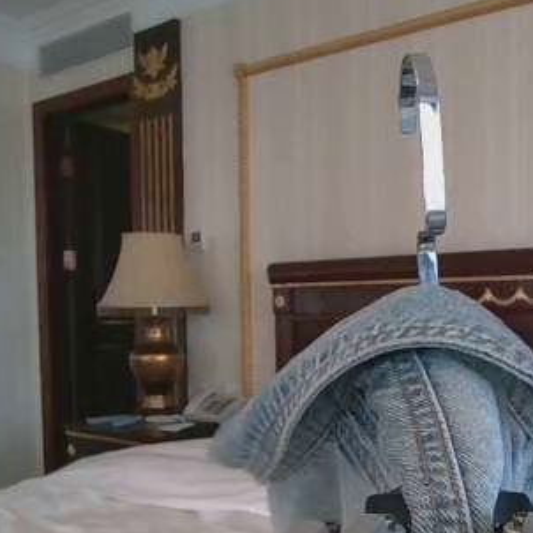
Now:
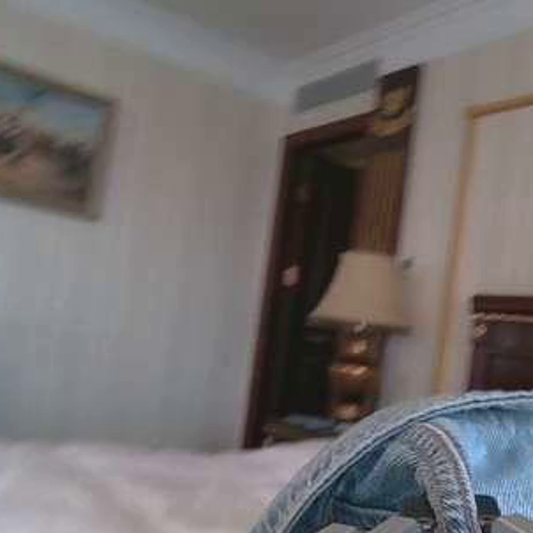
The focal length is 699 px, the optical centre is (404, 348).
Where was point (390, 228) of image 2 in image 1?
[172, 199]
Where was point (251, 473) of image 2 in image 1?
[51, 507]
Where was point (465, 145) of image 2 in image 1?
[238, 107]
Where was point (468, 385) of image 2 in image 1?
[277, 357]
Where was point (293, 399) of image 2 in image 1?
[93, 398]
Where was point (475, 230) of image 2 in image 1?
[262, 196]
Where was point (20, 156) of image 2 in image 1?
out of view
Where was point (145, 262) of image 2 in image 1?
out of view
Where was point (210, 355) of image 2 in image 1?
out of view
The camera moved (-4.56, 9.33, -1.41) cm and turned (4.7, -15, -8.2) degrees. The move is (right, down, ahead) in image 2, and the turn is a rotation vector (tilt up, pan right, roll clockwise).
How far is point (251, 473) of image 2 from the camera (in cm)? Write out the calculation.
Same point in image 1: (51, 507)
Lens distortion: small
With the camera's turn undone = (51, 507) rotated by (-4.7, 15, 8.2) degrees = (233, 515)
Shift in y = 515 − 473 = 42 px
Pixels from centre = 515 − 348 = 167 px
Depth = (focal length × move down − pixels from centre × move ahead) / shift = (699 × 9.33 − 167 × (-1.41)) / 42 = (6521.67 − (-235.47)) / 42 = 6757.14 / 42 = 160.9 cm
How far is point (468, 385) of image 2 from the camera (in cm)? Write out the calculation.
Same point in image 1: (277, 357)
Lens distortion: small
With the camera's turn undone = (277, 357) rotated by (-4.7, 15, 8.2) degrees = (457, 409)
Shift in y = 409 − 385 = 24 px
Pixels from centre = 409 − 348 = 61 px
Depth = (focal length × move down − pixels from centre × move ahead) / shift = (699 × 9.33 − 61 × (-1.41)) / 24 = (6521.67 − (-86.01)) / 24 = 6607.68 / 24 = 275.3 cm
